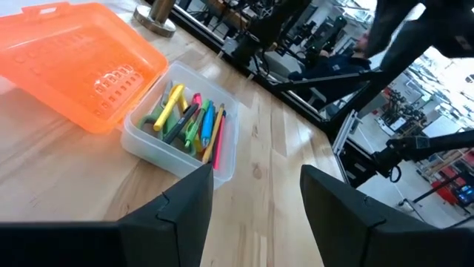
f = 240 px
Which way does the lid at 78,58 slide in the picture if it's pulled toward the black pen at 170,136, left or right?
right
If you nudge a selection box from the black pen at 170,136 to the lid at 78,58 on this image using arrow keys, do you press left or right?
left
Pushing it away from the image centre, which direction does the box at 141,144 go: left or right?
left
